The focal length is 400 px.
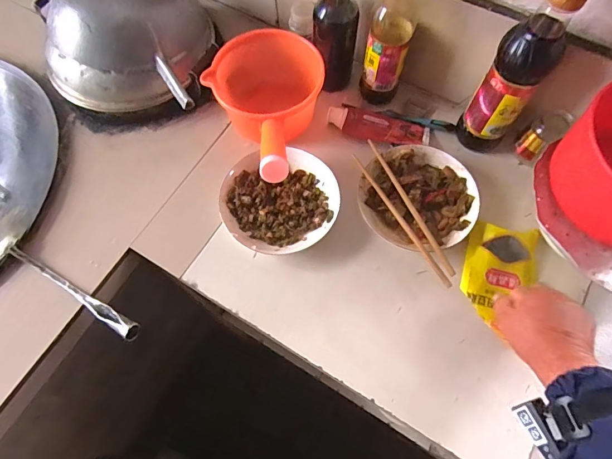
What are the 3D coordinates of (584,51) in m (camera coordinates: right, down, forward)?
(0.360, -0.230, 0.516)

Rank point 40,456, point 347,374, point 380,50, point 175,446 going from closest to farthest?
point 347,374
point 380,50
point 40,456
point 175,446

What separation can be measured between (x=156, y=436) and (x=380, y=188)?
1.08 metres

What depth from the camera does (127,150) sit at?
0.66 m

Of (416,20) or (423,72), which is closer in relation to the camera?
(416,20)

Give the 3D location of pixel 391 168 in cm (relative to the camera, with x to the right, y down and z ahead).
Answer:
(12.8, -9.2, 60.3)

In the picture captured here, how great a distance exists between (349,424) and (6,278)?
3.679 ft

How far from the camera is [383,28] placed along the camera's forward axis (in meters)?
0.56

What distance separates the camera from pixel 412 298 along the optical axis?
55.4 cm

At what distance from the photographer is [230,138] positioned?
2.228 ft

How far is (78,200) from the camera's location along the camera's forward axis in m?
0.63

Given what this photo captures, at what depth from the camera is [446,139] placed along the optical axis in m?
0.66

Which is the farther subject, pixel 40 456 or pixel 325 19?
pixel 40 456

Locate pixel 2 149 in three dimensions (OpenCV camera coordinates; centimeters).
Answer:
(-59.4, -15.8, 78.3)

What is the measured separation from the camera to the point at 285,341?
538mm

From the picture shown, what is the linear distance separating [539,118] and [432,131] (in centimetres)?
15.2

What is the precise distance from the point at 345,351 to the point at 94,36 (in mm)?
582

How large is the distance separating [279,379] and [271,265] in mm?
886

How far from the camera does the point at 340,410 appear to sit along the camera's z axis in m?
1.36

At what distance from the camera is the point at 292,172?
0.62m

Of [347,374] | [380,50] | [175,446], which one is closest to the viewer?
[347,374]

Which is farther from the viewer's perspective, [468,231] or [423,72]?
[423,72]

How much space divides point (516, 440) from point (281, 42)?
0.65 meters
